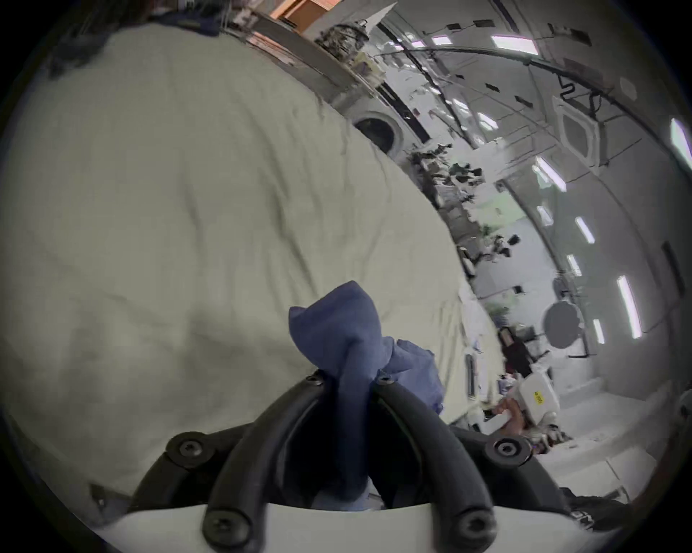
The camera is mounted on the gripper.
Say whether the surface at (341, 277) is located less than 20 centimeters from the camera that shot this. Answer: no
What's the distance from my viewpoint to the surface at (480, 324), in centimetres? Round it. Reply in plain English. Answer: The camera depth at the surface at (480, 324) is 94 centimeters.
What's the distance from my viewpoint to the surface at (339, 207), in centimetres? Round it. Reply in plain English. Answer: The camera is separated from the surface at (339, 207) by 38 centimeters.
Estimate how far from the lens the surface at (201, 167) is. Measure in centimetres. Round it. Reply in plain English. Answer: The surface at (201, 167) lies at roughly 19 centimeters from the camera.
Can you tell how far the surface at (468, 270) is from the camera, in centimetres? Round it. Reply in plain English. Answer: The distance between the camera and the surface at (468, 270) comes out to 379 centimeters.
